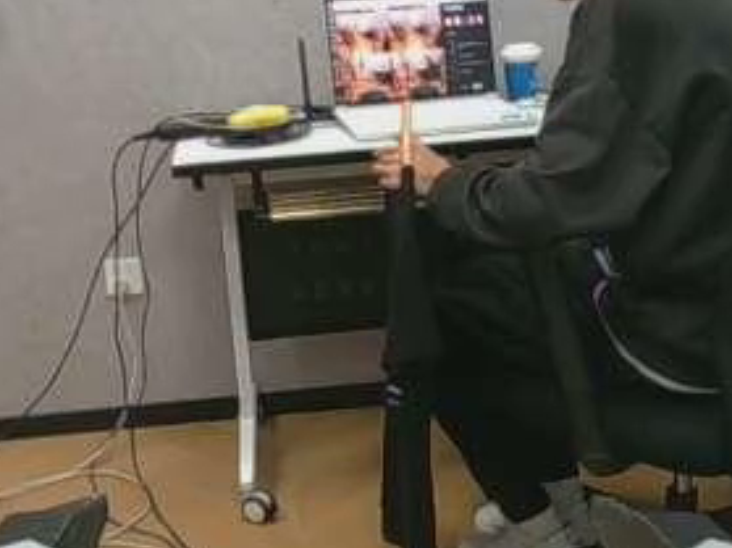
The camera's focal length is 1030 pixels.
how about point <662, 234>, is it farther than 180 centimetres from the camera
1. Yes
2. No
2.
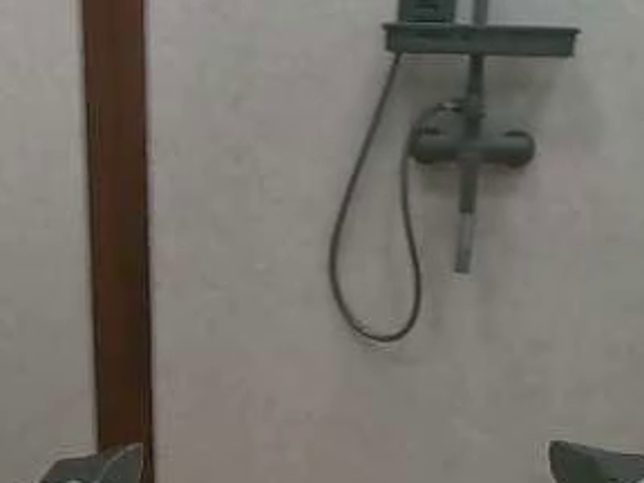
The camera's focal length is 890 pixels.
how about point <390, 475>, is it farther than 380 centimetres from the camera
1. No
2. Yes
1.
